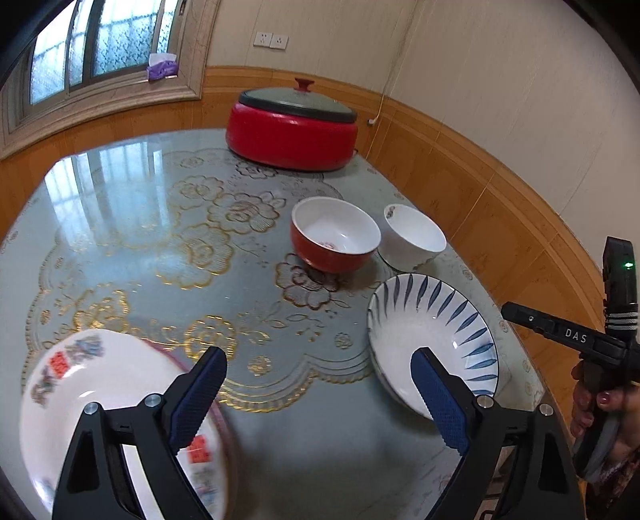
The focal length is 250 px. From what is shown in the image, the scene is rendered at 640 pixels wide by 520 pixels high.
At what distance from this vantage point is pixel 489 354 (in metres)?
0.236

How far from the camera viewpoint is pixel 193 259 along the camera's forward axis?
28.3 centimetres

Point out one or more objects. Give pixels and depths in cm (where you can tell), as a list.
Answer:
- white flowered bowl (414,238)
- blue-striped white bowl (430,340): 28.1 cm
- glass-topped table (140,224)
- tissue pack (162,68)
- red lidded electric pot (292,128): 41.2 cm
- red bowl (334,234): 35.5 cm

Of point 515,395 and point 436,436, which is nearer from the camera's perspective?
point 436,436

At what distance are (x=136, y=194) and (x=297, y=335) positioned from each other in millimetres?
378

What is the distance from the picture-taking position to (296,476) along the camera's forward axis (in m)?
0.162

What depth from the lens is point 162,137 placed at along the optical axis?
0.507 metres

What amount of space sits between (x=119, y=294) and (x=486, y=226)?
1271mm

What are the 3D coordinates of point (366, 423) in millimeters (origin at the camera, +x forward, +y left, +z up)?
(209, -47, -141)

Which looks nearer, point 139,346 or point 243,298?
point 139,346

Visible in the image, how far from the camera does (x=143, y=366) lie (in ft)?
0.480

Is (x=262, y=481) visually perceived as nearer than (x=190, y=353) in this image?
Yes

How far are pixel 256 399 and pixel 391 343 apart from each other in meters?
0.160

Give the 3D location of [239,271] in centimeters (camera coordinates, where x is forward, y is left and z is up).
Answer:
(29.0, 9.7, 0.9)

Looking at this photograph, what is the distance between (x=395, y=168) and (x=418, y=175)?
0.650 ft

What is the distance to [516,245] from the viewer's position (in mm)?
815

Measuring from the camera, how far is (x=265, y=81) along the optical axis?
0.952 metres

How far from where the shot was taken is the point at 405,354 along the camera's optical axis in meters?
0.264
